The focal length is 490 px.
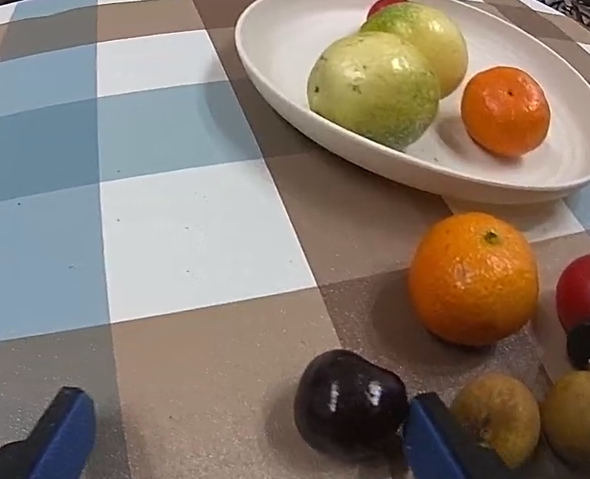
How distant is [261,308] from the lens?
0.485 feet

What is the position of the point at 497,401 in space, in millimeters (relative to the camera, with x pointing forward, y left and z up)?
(109, -51, -39)

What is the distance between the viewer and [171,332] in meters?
0.138

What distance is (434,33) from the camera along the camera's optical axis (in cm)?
19.5

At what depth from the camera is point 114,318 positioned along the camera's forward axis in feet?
0.454

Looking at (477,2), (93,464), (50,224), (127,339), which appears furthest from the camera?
(477,2)

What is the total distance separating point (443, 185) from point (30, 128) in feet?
0.580

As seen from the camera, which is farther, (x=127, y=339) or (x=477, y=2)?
(x=477, y=2)

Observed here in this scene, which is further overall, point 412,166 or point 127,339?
point 412,166

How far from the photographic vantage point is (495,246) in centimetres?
13.0

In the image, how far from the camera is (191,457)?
0.114m

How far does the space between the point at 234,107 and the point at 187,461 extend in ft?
0.514

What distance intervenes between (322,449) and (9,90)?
22.8cm

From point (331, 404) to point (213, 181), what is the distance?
0.340 feet

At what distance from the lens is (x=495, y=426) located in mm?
106

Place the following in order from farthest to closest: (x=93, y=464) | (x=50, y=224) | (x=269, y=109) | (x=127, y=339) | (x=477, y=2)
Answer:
1. (x=477, y=2)
2. (x=269, y=109)
3. (x=50, y=224)
4. (x=127, y=339)
5. (x=93, y=464)

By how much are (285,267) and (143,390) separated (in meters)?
0.061

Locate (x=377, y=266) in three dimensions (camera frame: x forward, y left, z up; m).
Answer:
(0.164, -0.028, -0.009)

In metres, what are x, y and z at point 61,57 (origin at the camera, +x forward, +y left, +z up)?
(0.240, 0.128, 0.105)

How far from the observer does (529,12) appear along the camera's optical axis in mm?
393

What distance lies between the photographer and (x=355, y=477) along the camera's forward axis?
11.6 centimetres

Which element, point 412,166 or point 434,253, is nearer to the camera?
point 434,253

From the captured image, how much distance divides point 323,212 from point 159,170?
65 mm
